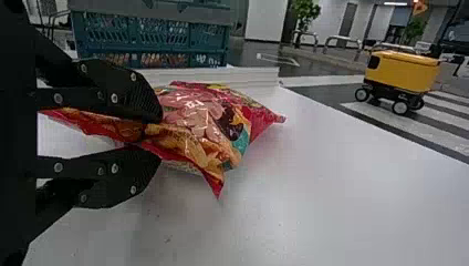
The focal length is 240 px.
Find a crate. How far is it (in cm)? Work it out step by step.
Position in the image: (142, 42)
Edges: (76, 36), (226, 50)
Apparent span = √((226 − 76)² + (50 − 36)²) = 151 px
Physical span ≈ 28.5 cm
Depth = focal length × physical span / apparent span = 240 × 28.5 / 151 = 45.3 cm
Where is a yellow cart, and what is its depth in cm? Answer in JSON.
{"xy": [400, 74], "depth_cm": 301.8}
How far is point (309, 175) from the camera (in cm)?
25.4
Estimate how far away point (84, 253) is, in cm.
14.9
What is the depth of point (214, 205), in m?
0.199
